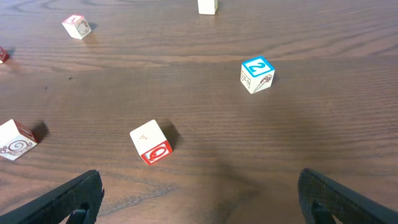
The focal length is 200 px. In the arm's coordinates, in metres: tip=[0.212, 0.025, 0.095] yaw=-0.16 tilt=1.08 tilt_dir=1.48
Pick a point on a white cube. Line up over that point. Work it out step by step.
White cube: at (151, 142)
Spot straight below the gripper: (212, 222)
Gap right in the image ≈ -0.058 m
Gap up in the image ≈ 0.068 m
Image right, in the arm's axes = (cos(yaw), sin(yaw)) = (cos(-0.16), sin(-0.16)) = (0.987, -0.159)
Image up, in the arm's axes = (-sin(yaw), cos(yaw)) = (0.159, 0.987)
Move = gap right × image right + gap up × image up = -0.058 × (0.987, -0.159) + 0.068 × (0.159, 0.987) = (-0.046, 0.076) m
Goal = tip + move = (0.212, 0.025) + (-0.046, 0.076) = (0.166, 0.101) m
Distance to move = √((-0.046)² + 0.076²) = 0.089 m
Lined up before moving (within 0.02 m)? 0.089 ≥ 0.02, so no
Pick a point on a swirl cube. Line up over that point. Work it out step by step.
Swirl cube: at (15, 140)
Spot straight below the gripper: (212, 222)
Gap right in the image ≈ -0.217 m
Gap up in the image ≈ 0.077 m
Image right, in the arm's axes = (cos(yaw), sin(yaw)) = (cos(-0.16), sin(-0.16)) = (0.987, -0.159)
Image up, in the arm's axes = (-sin(yaw), cos(yaw)) = (0.159, 0.987)
Move = gap right × image right + gap up × image up = -0.217 × (0.987, -0.159) + 0.077 × (0.159, 0.987) = (-0.202, 0.111) m
Goal = tip + move = (0.212, 0.025) + (-0.202, 0.111) = (0.010, 0.136) m
Distance to move = √((-0.202)² + 0.111²) = 0.230 m
Lined up before moving (within 0.02 m)? 0.230 ≥ 0.02, so no
